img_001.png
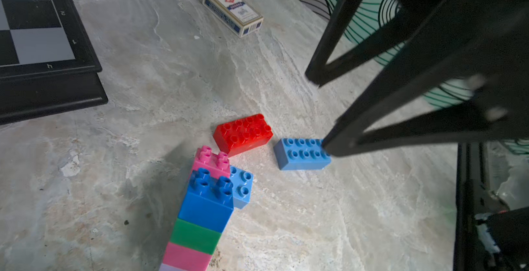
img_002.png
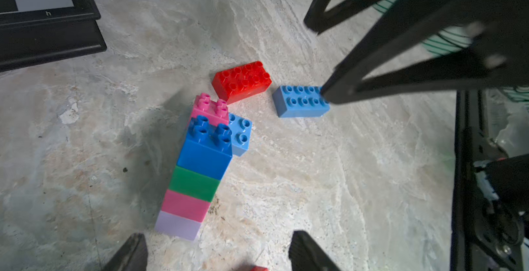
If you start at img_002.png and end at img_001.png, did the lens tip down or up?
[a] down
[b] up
b

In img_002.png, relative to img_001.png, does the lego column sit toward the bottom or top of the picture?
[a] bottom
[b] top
b

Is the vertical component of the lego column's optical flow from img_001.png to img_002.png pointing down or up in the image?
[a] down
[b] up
b

